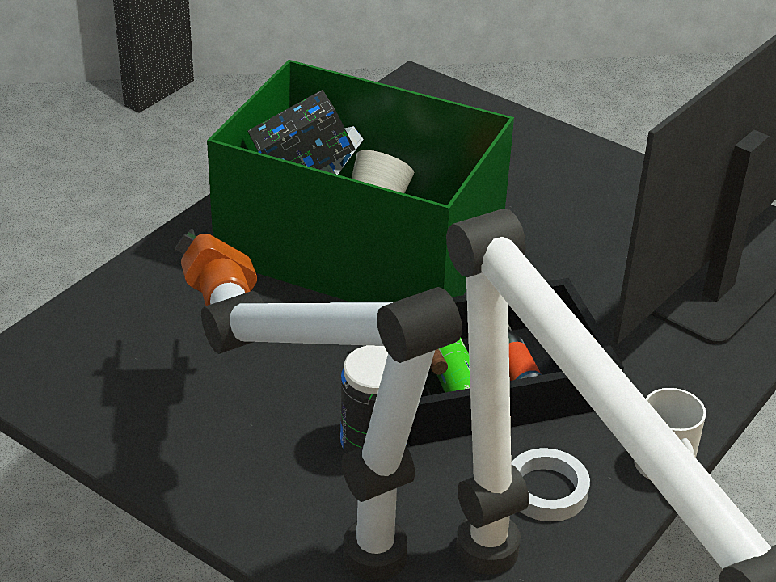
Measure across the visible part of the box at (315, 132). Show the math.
Physical span ≈ 11.4 cm
Edges: (272, 156), (340, 119)
Span in pixels = √((340 − 272)² + (156 − 119)²) = 77 px
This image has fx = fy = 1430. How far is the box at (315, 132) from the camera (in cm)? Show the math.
Depth = focal length × physical span ÷ span in pixels = 1430 × 11.4 ÷ 77 = 211.7 cm
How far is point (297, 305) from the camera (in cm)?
159.4
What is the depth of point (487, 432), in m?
1.633
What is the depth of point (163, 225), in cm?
227.2
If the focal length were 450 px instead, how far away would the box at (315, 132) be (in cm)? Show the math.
Depth = focal length × physical span ÷ span in pixels = 450 × 11.4 ÷ 77 = 66.6 cm
